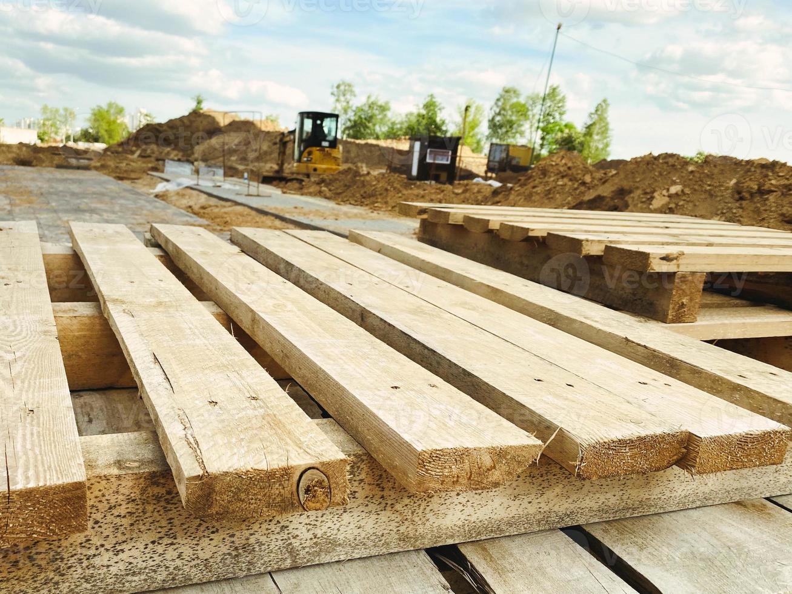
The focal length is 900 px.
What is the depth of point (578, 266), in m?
1.631
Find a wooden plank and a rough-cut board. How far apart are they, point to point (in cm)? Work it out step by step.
Wooden plank: pixel (482, 364), depth ≈ 132.7 cm
Rough-cut board: pixel (570, 354), depth ≈ 136.7 cm
Difference across the image ≈ 13.9 cm
Depth difference = 136.7 - 132.7 = 4.0 cm
Straight-line distance = √(difference across the image² + depth difference²) = √(13.9² + 4.0²) = 14.5 cm
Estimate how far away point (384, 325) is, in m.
1.394
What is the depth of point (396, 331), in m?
1.381
